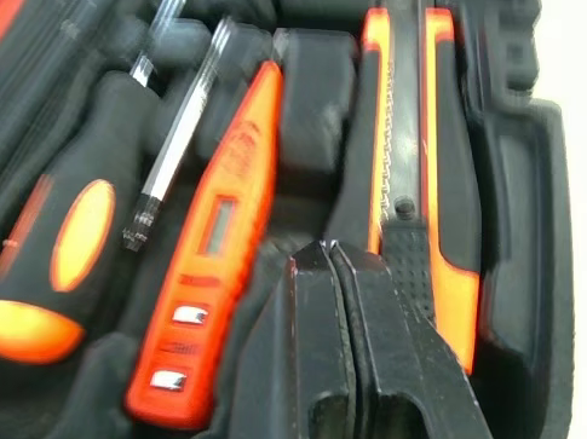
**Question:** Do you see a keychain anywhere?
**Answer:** No.

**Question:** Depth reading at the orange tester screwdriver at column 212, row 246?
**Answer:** 11.4 cm.

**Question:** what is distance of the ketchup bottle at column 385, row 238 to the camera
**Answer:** I don't see any ketchup bottle in this image.

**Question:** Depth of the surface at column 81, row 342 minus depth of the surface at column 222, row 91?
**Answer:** -3.1 cm.

